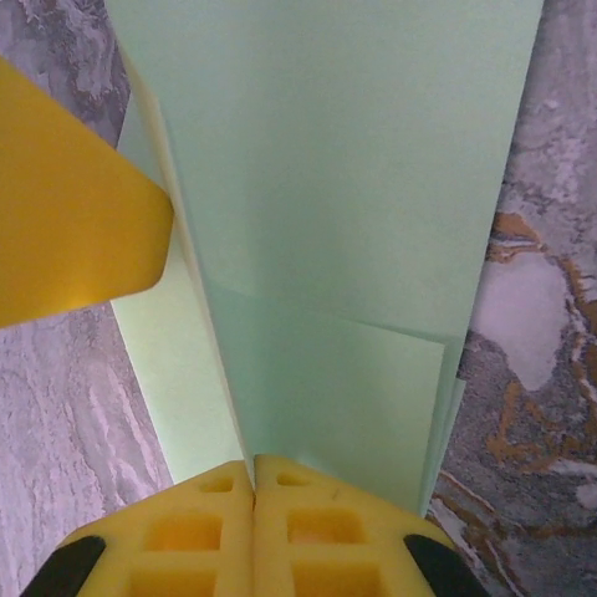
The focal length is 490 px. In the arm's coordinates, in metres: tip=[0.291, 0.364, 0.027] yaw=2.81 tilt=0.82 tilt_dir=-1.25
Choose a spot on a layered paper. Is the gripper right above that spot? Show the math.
Layered paper: at (348, 188)
Spot straight below the gripper: (277, 475)
Offset right in the picture ≈ 0.021 m
Offset up in the picture ≈ 0.057 m
Picture right, in the arm's axes = (cos(yaw), sin(yaw)) = (cos(2.81), sin(2.81)) = (-0.946, 0.326)
Picture up, in the arm's axes = (-sin(yaw), cos(yaw)) = (-0.326, -0.946)
Move = offset right × picture right + offset up × picture up = 0.021 × (-0.946, 0.326) + 0.057 × (-0.326, -0.946) = (-0.038, -0.047) m
Goal = tip + move = (0.291, 0.364) + (-0.038, -0.047) = (0.253, 0.317) m
Distance to move = √((-0.038)² + (-0.047)²) = 0.060 m
Lined up (within 0.02 m)? 0.060 ≥ 0.02, so no
